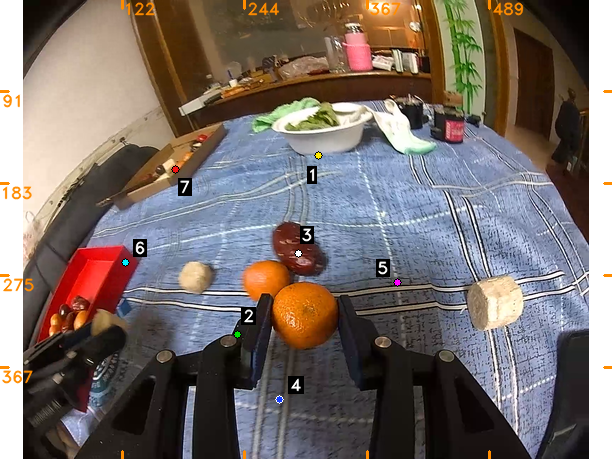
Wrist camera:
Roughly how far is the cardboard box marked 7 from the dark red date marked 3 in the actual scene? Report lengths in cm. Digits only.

35.5

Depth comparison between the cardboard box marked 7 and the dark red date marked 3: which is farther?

cardboard box

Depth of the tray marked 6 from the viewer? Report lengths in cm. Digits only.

21.2

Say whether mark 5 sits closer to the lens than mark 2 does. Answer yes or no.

No

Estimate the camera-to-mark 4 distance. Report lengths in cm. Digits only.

10.7

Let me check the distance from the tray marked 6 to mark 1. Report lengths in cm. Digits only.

29.3

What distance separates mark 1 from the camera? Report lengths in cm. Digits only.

27.4

